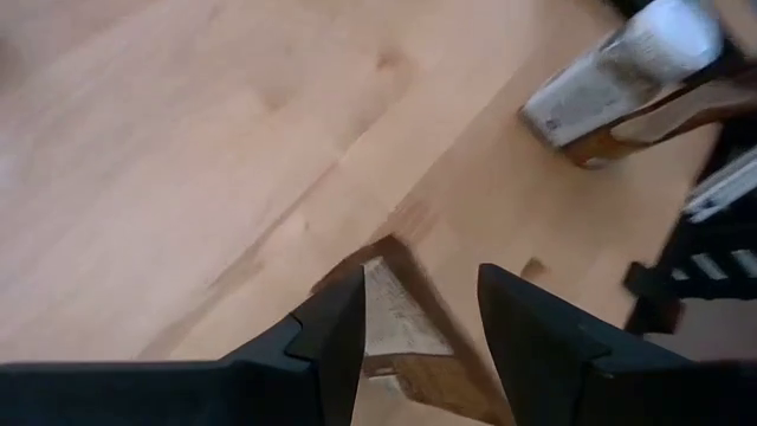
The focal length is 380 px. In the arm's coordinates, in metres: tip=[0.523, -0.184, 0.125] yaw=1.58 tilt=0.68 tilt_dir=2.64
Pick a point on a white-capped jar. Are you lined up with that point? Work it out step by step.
White-capped jar: pixel (621, 71)
Where the gripper would land if lowered straight down: (411, 284)
Offset right in the picture: about 0.144 m
Offset up in the picture: about 0.122 m
Picture right, in the arm's axes = (cos(yaw), sin(yaw)) = (cos(1.58), sin(1.58)) = (-0.009, 1.000)
Picture up, in the arm's axes = (-sin(yaw), cos(yaw)) = (-1.000, -0.009)
Move = offset right * picture right + offset up * picture up = 0.144 * (-0.009, 1.000) + 0.122 * (-1.000, -0.009) = (-0.123, 0.143) m
Target = tip + move = (0.523, -0.184) + (-0.123, 0.143) = (0.400, -0.041) m
Distance to move = sqrt((-0.123)^2 + 0.143^2) = 0.189 m
Lined up (within 0.02 m)? 0.189 >= 0.02, so no
